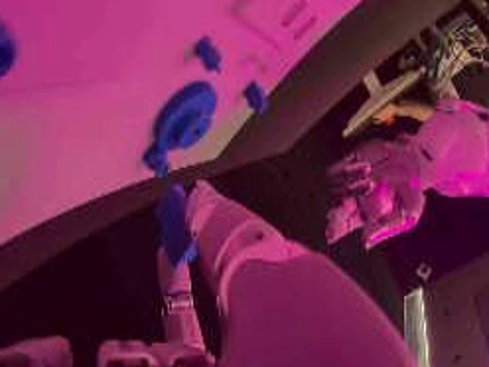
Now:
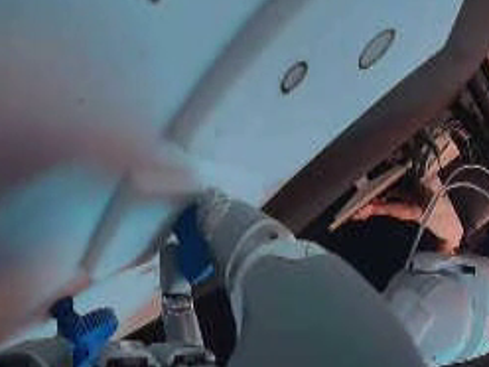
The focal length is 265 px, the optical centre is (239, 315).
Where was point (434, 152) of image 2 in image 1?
[448, 57]
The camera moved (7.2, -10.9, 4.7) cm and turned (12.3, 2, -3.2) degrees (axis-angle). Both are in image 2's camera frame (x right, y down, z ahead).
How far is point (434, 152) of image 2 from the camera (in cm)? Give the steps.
In image 1: (448, 57)
Lens distortion: too large to triangulate
Depth by eye ≈ 99.7 cm
